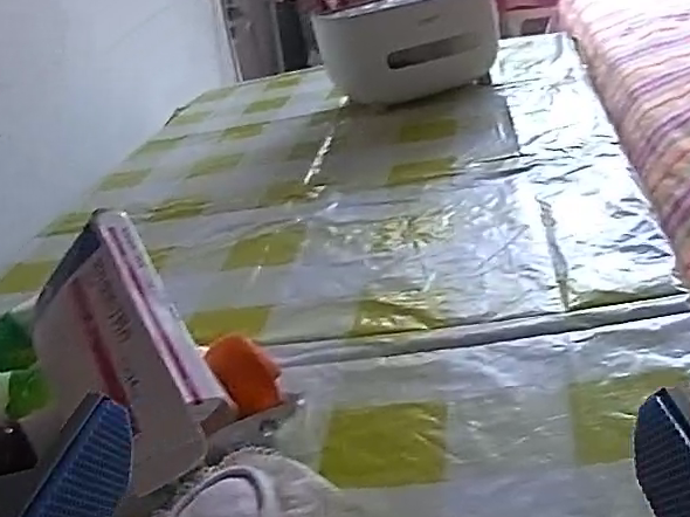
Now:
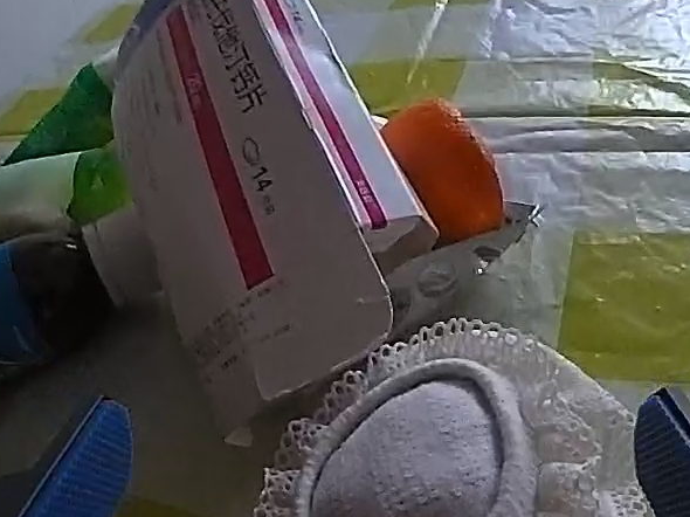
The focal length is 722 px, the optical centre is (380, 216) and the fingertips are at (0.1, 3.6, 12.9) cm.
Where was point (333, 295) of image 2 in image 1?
[172, 440]
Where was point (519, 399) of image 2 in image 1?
[272, 482]
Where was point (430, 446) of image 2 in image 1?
[223, 502]
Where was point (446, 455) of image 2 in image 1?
[231, 505]
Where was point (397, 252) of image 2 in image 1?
[212, 421]
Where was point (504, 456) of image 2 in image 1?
[262, 505]
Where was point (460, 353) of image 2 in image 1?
[242, 464]
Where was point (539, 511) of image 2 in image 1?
out of view
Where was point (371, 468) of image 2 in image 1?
[194, 516]
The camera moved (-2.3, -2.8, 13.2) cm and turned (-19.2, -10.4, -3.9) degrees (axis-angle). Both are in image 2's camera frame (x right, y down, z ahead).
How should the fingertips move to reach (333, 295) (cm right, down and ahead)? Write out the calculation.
Same point in image 1: (172, 440)
Lens distortion: too large to triangulate
Estimated depth ≈ 15.6 cm
Right of the camera = (x - centre x) * depth / focal length = (333 - 380) * 15.6 / 722 = -1.0 cm
Down from the camera = (y - centre y) * depth / focal length = (295 - 216) * 15.6 / 722 = 1.7 cm
From the fingertips = (right, down, depth) - fingertips = (-1.0, 1.7, 15.6) - (0.1, 3.6, 12.9) = (-1.1, -1.9, 2.7) cm
Between the fingers? no
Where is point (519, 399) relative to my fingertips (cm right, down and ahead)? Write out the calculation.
Same point in image 1: (272, 482)
Lens distortion: too large to triangulate
Estimated depth ≈ 13.4 cm
Right of the camera ≈ 2.7 cm
Down from the camera ≈ 3.5 cm
From the fingertips = (right, down, depth) - fingertips = (2.7, 3.5, 13.4) - (0.1, 3.6, 12.9) = (2.6, -0.1, 0.5) cm
Between the fingers? maybe
